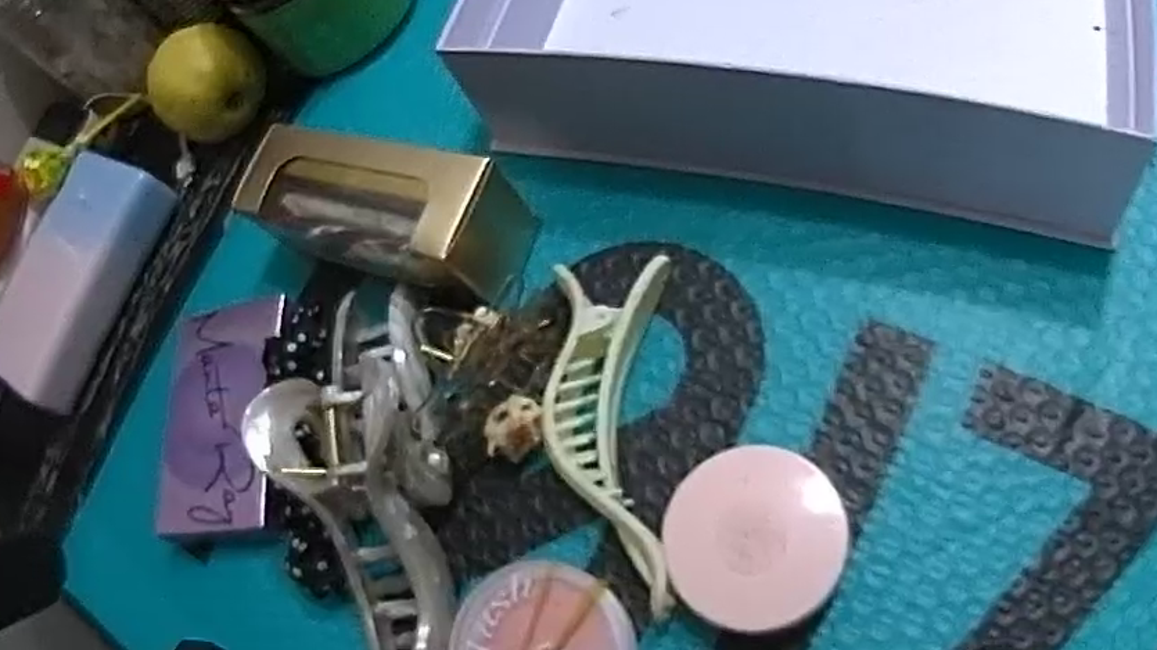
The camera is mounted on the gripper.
<question>If you set aside whichever of the pink compact and the yellow fruit located at <207, 82> is farther from the camera, is the yellow fruit located at <207, 82> what remains?
a: yes
b: no</question>
<answer>b: no</answer>
<question>Compared with the purple palette, which side edge of the frame is the pink compact farther from, left or right?
a: left
b: right</question>
<answer>a: left</answer>
<question>From the camera's viewpoint, would 'go left of the pink compact' be a good hint for finding the yellow fruit located at <207, 82>?
a: yes
b: no</question>
<answer>a: yes</answer>
<question>If you cut the photo in half but wanted to keep the purple palette, which half would you throw away, left or right?
a: right
b: left</question>
<answer>a: right</answer>
